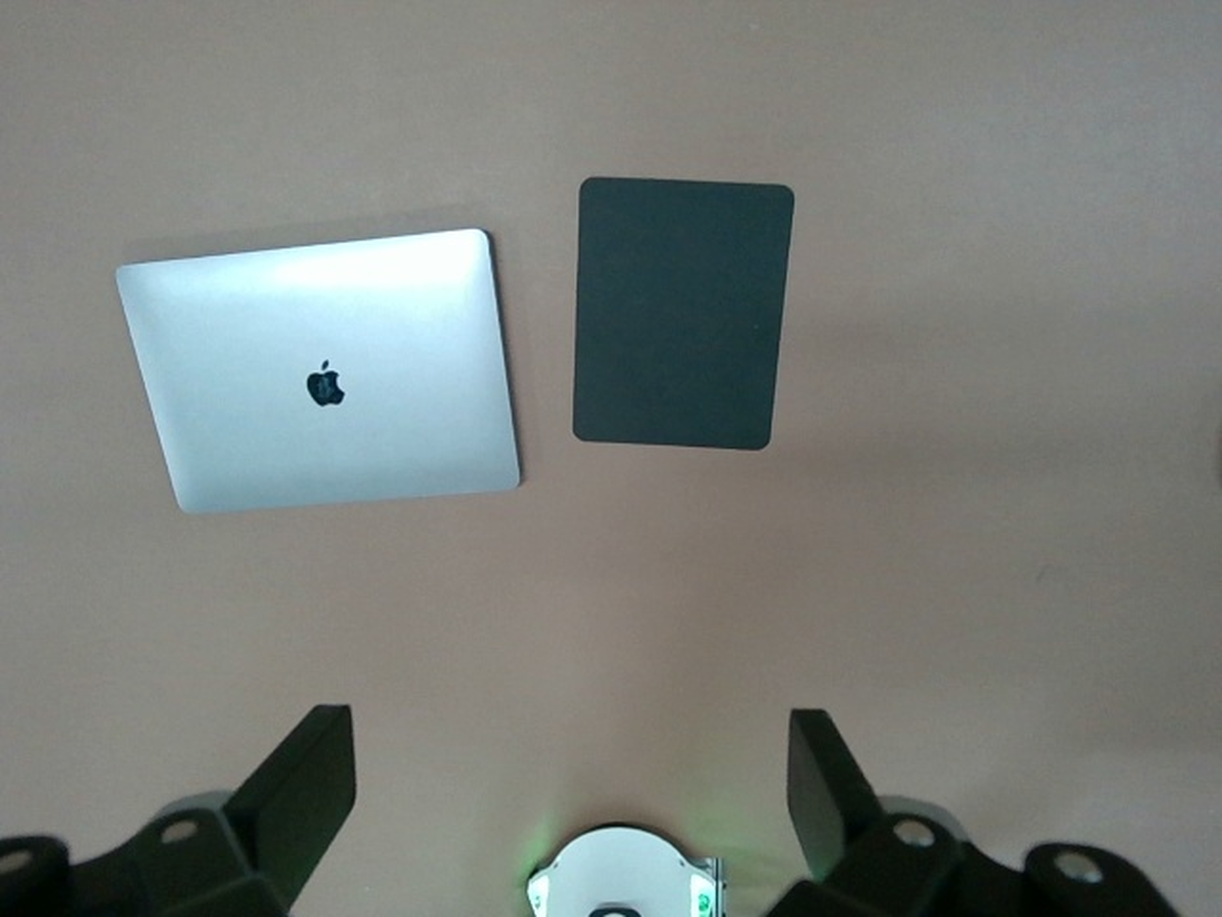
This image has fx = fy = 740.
(1) Along whichever side is longest, how long is the silver laptop (cm)? Digits only.
Solution: 30.3
(2) Does the silver laptop fit in 10 centimetres of space side to side?
Solution: no
(3) Depth of the silver laptop from the viewer (cm)? Digits only.
Solution: 60.6
